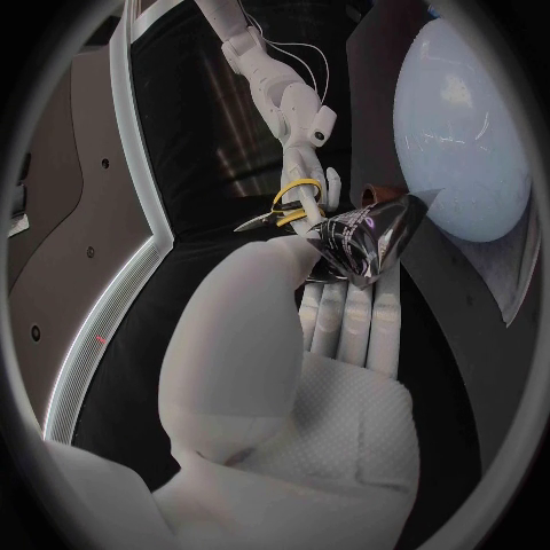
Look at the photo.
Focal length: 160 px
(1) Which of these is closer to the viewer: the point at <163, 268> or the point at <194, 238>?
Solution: Going with the point at <163, 268>.
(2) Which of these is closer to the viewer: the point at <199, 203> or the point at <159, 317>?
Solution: Going with the point at <159, 317>.
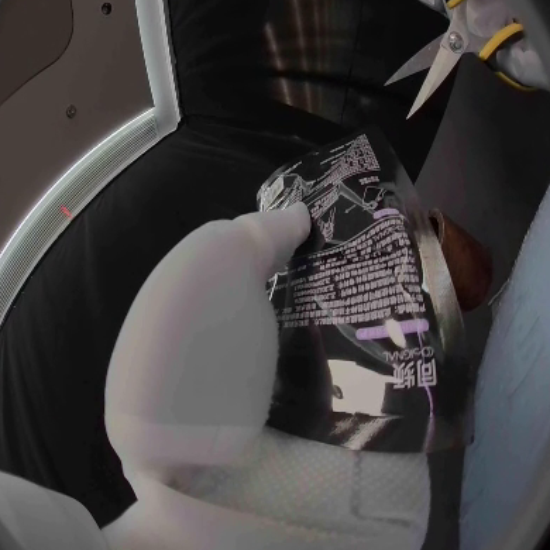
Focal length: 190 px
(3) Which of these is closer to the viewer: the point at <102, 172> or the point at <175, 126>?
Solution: Going with the point at <102, 172>.
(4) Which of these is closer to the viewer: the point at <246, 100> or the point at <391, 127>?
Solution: Going with the point at <391, 127>.
